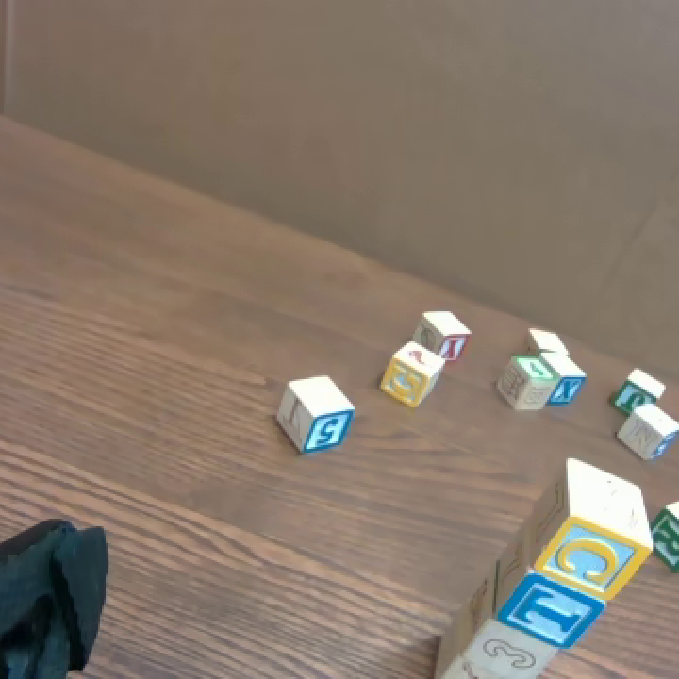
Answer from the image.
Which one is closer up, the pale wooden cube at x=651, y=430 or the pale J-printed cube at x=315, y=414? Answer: the pale J-printed cube
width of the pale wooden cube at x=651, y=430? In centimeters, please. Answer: about 3.4 centimeters
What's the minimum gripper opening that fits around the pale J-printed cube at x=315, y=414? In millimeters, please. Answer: about 40 millimeters
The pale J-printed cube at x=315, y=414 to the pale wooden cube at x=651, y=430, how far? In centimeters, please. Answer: about 27.9 centimeters
